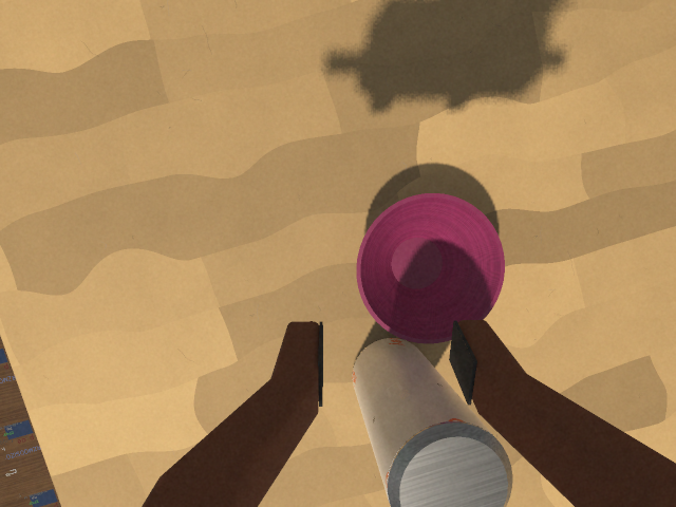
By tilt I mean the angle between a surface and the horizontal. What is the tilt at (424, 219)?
52°
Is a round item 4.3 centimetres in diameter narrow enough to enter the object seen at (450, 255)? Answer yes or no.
Yes
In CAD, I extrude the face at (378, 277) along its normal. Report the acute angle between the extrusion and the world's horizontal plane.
38°
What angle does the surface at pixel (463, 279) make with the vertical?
38°
